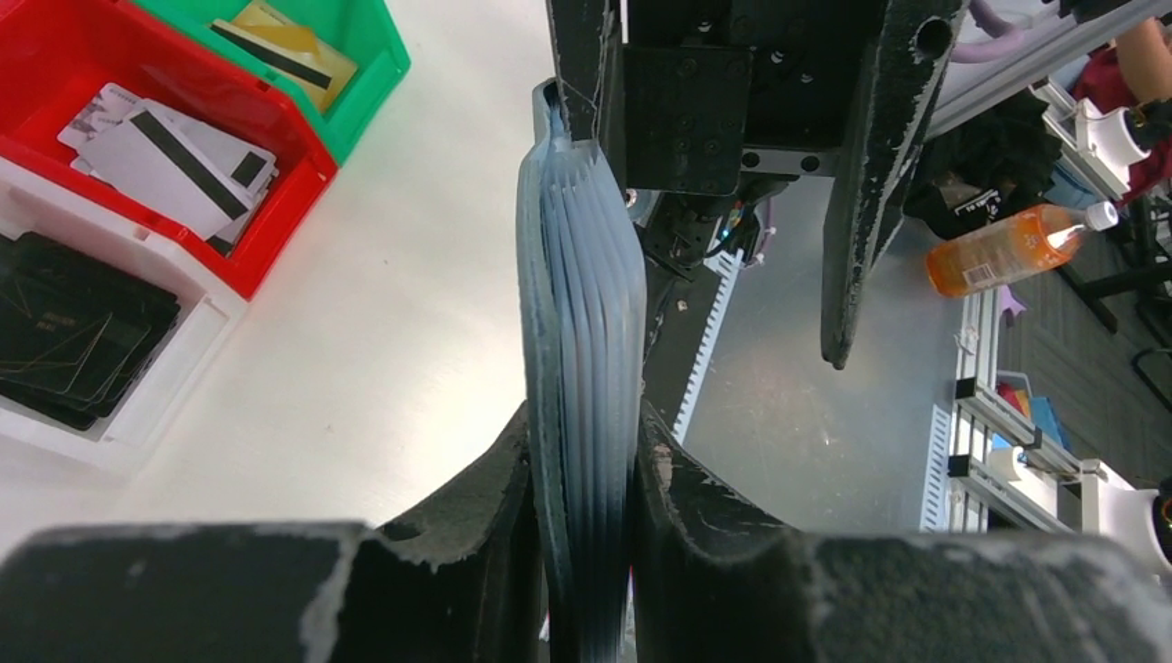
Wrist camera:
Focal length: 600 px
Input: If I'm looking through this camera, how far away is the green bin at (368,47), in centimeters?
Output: Roughly 47.5 centimeters from the viewpoint.
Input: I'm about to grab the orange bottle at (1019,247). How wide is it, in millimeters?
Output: Probably around 76 millimeters.
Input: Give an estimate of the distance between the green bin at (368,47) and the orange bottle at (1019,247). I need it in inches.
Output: Close to 29.9 inches.
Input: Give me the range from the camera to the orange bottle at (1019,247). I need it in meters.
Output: About 0.730 meters.
